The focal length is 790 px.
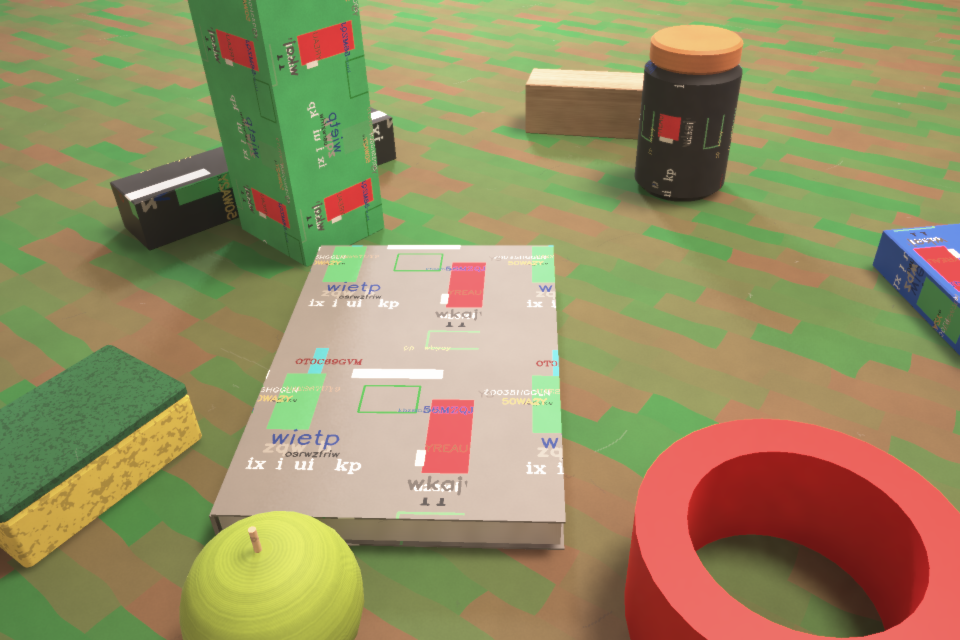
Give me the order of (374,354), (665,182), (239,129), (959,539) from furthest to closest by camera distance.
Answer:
(665,182)
(239,129)
(374,354)
(959,539)

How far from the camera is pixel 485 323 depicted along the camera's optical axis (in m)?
0.416

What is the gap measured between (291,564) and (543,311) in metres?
0.211

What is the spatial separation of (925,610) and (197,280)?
41.4cm

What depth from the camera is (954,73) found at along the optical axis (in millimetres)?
737

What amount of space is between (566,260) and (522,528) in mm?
220

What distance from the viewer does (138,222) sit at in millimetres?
511

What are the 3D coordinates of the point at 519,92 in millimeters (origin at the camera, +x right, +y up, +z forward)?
(37, 210, 732)

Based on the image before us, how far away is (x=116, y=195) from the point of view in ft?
1.730

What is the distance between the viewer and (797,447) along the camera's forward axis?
29.6 cm

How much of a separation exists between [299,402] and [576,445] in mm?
131

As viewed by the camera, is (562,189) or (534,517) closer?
(534,517)

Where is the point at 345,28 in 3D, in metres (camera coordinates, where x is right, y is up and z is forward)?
(-0.076, 0.165, 0.449)

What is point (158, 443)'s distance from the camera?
35.5cm

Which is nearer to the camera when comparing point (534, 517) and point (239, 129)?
point (534, 517)

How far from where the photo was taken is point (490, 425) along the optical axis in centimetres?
35.5

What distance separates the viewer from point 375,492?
1.066 ft
